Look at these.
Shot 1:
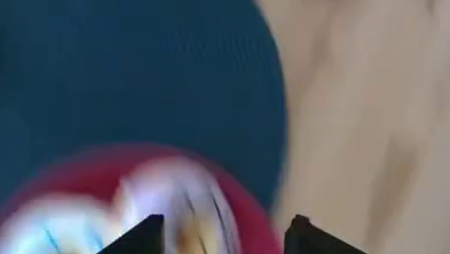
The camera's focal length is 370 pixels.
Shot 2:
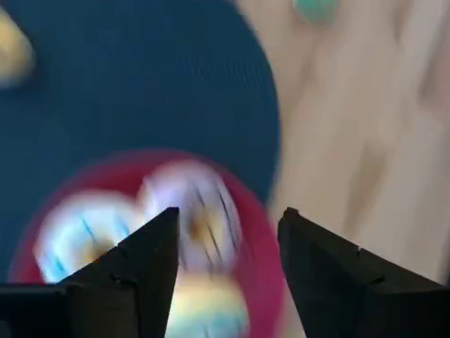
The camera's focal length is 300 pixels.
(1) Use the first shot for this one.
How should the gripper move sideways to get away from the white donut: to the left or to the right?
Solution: right
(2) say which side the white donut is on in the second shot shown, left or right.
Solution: left
